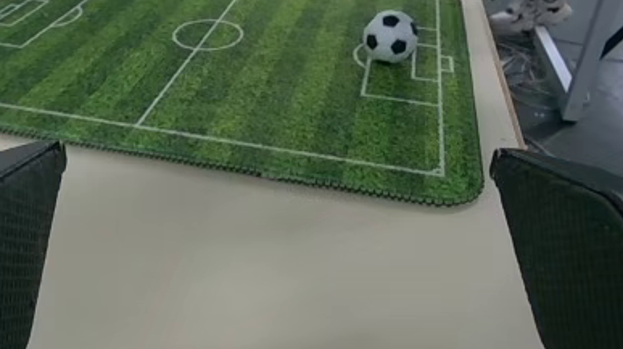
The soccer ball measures 2 cm across.
